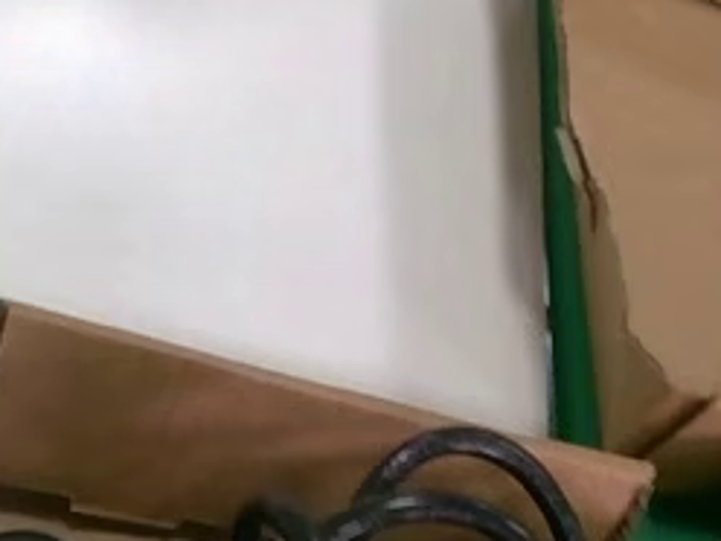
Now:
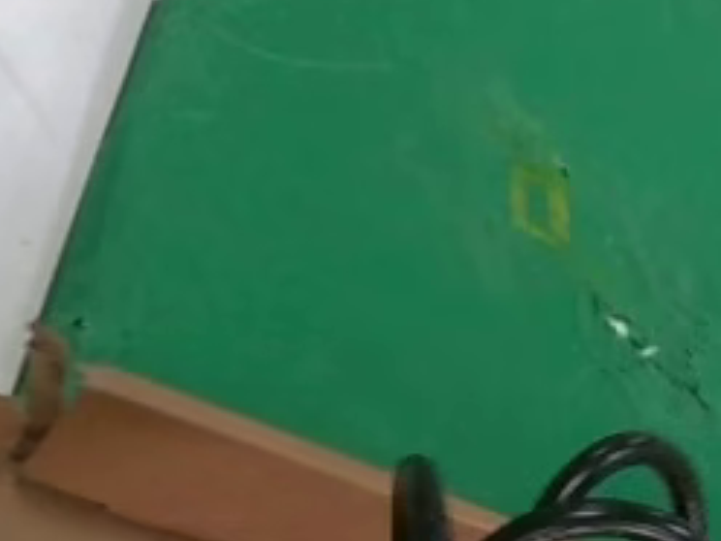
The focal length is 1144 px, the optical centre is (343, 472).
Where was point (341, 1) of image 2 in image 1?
out of view
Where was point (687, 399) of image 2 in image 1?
out of view
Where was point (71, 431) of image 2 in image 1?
out of view
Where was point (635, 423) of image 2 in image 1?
out of view
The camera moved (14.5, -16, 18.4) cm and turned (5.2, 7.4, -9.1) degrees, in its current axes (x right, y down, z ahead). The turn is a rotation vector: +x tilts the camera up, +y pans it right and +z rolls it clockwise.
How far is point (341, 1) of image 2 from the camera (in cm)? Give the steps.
Same point in image 1: out of view, so can't triangulate
Depth ≈ 46.3 cm
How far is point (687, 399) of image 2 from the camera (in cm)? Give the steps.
Same point in image 1: out of view, so can't triangulate
Depth ≈ 47.4 cm
